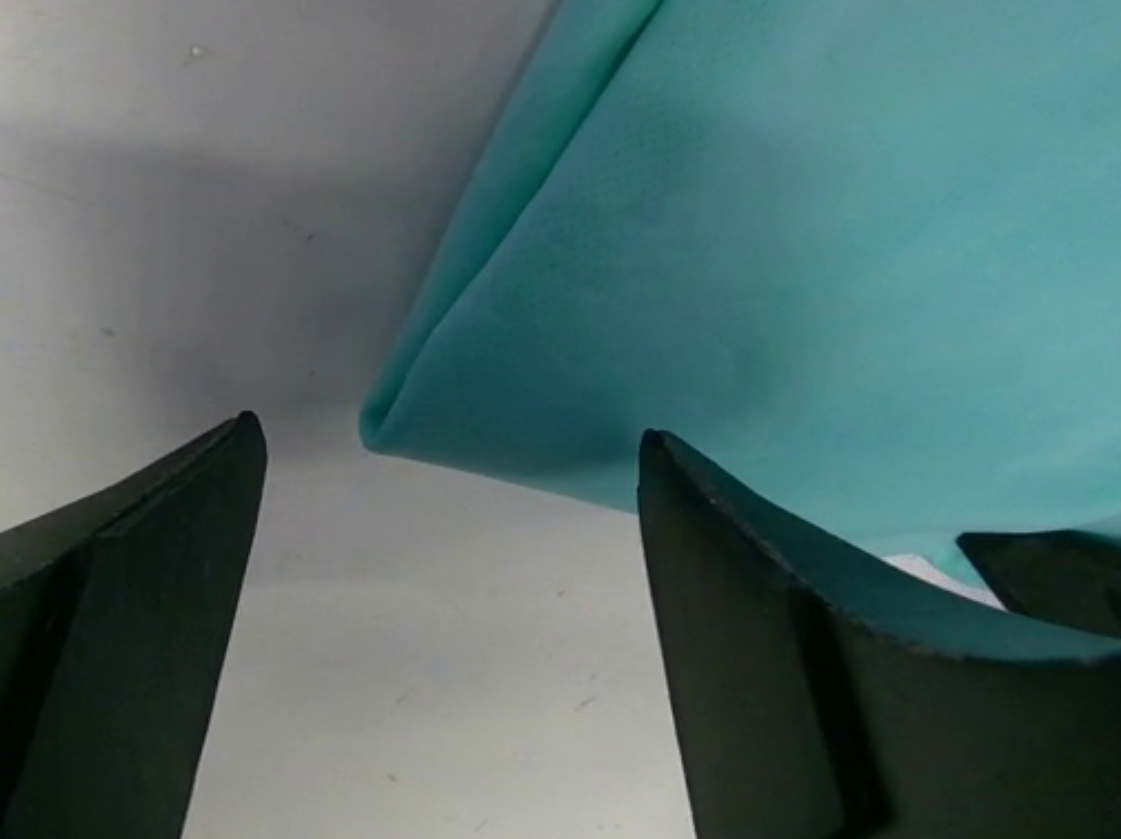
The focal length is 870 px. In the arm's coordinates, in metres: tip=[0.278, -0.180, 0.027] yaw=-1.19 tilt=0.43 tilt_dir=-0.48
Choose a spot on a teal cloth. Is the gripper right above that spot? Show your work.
Teal cloth: pixel (829, 203)
Spot straight below the gripper: (433, 411)
Gap right in the picture ≈ 0.070 m
Gap up in the picture ≈ 0.033 m
Picture right, in the arm's axes = (cos(yaw), sin(yaw)) = (cos(-1.19), sin(-1.19)) = (0.372, -0.928)
Picture up, in the arm's axes = (-sin(yaw), cos(yaw)) = (0.928, 0.372)
Move = gap right × picture right + gap up × picture up = 0.070 × (0.372, -0.928) + 0.033 × (0.928, 0.372) = (0.057, -0.053) m
Goal = tip + move = (0.278, -0.180) + (0.057, -0.053) = (0.335, -0.233) m
Distance to move = √(0.057² + (-0.053)²) = 0.078 m
Lined up (within 0.02 m)? 0.078 ≥ 0.02, so no
